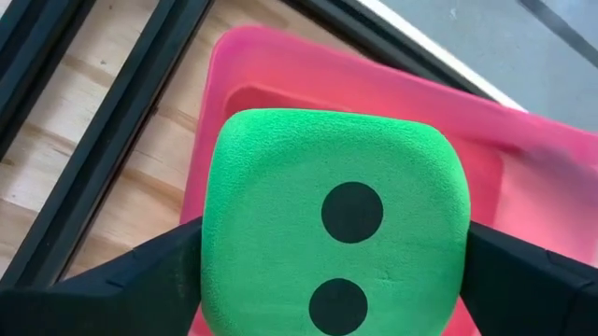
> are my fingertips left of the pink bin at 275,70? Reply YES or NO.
NO
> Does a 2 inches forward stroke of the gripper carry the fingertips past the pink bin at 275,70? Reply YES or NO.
NO
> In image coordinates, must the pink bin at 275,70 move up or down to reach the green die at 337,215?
down
